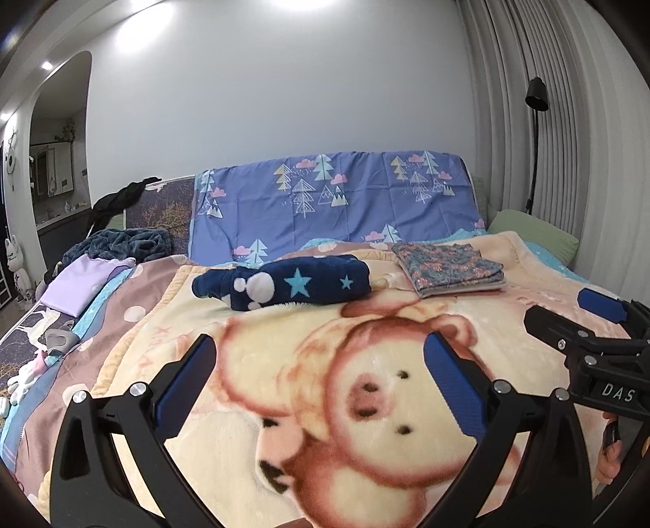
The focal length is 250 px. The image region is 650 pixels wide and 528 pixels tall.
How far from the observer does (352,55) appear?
107.0cm

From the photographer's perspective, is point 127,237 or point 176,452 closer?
point 176,452

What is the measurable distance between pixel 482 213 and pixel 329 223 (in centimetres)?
93.6

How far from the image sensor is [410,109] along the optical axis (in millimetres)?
1217

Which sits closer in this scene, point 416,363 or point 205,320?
point 416,363

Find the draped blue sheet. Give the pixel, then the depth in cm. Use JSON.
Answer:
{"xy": [333, 203], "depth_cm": 114.0}

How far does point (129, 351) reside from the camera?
1.242 feet

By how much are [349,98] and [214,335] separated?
132.7cm

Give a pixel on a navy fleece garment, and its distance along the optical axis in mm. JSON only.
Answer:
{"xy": [284, 284], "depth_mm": 496}

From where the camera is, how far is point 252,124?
1.16 meters

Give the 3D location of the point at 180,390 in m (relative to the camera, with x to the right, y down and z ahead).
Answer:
(-0.053, 0.047, 0.074)

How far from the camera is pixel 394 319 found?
1.432 ft

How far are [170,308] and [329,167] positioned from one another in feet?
3.07

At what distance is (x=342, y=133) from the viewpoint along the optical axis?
1220 millimetres

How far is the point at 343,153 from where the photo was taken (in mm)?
1162

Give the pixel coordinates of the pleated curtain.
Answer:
(569, 122)

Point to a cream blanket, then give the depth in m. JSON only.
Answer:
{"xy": [366, 406], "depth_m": 0.277}

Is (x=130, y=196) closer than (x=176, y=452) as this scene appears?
No

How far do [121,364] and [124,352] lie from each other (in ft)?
0.12

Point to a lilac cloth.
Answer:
[81,284]

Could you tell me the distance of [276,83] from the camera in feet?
3.60

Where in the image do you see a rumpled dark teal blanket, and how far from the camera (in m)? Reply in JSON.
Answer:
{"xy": [122, 244], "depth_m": 0.868}

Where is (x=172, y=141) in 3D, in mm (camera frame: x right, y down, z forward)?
(-866, -704, 1134)
